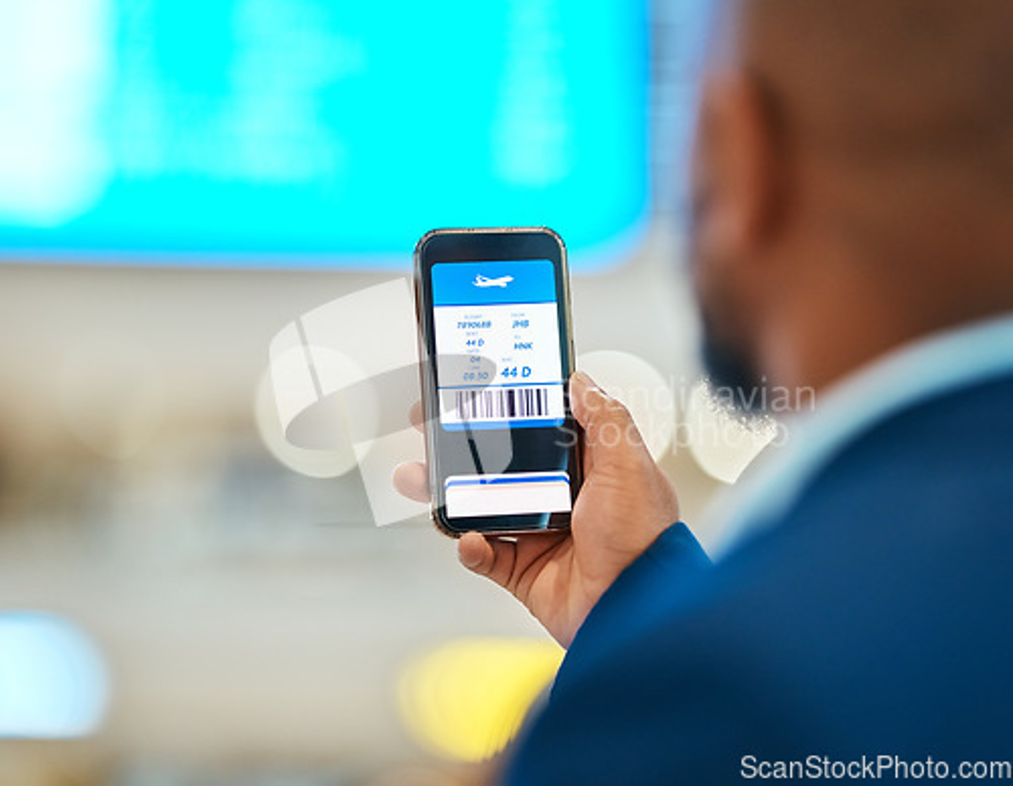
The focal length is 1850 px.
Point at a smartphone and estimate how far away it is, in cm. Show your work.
Position in the image: (497, 381)
Opposite edges: (485, 231), (509, 531)
Apparent size = √((509 − 485)² + (531 − 231)²) = 301 px
Real size ≈ 14.5 cm
Distance from the camera = focal length × real size ÷ apparent size = 1850 × 14.5 ÷ 301 = 89.1 cm
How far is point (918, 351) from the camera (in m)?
0.594
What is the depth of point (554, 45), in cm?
110.0
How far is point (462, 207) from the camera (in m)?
1.097
